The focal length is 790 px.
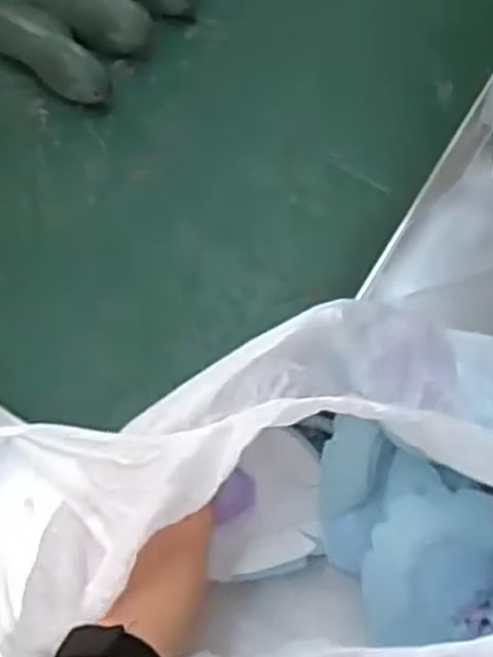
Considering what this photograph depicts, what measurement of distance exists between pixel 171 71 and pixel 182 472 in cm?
51.1

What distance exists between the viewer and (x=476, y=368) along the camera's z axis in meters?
0.556

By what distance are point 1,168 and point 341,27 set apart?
15.99 inches

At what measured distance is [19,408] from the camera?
2.135 feet

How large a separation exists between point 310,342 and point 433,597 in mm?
192

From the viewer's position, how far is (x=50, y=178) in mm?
763

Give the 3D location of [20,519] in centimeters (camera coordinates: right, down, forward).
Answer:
(-17.1, 14.4, 59.8)

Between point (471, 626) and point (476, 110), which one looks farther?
point (476, 110)

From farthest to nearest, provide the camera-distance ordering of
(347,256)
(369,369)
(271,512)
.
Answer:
(347,256)
(271,512)
(369,369)

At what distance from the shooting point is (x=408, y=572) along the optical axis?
54.3 cm

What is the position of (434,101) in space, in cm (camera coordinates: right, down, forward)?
(19.9, -24.1, 82.9)

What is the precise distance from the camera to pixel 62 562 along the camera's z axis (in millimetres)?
538

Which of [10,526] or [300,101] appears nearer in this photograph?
[10,526]

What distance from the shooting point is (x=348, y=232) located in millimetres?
763

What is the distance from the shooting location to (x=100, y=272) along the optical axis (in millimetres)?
712

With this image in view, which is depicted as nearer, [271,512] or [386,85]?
[271,512]

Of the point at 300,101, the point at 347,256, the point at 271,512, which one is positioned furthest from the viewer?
the point at 300,101

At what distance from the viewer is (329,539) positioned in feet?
1.821

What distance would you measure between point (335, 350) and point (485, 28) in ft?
1.750

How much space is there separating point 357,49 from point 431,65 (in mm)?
83

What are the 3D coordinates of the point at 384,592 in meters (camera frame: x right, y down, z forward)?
(0.094, 0.180, 0.543)

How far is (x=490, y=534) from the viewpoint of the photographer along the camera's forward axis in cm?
54.1

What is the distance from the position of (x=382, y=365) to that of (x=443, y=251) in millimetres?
226
